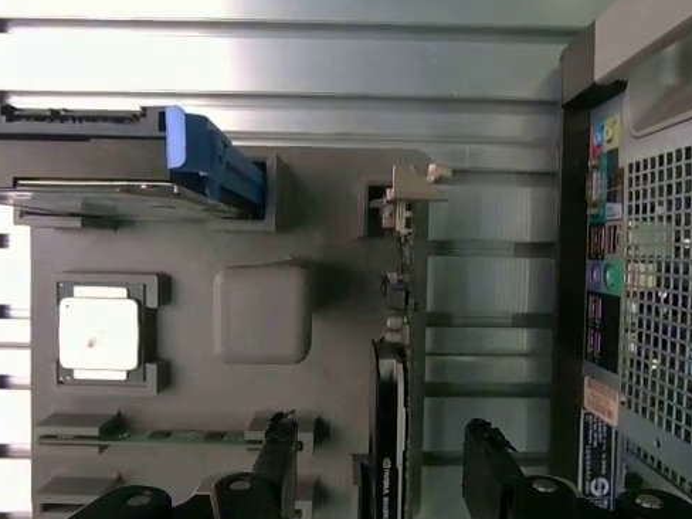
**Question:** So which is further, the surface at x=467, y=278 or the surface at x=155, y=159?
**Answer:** surface at x=467, y=278

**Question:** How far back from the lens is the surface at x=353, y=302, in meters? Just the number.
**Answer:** 0.309

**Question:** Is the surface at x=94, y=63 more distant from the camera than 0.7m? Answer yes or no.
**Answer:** no

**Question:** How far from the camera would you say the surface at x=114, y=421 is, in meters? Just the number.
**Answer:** 0.303

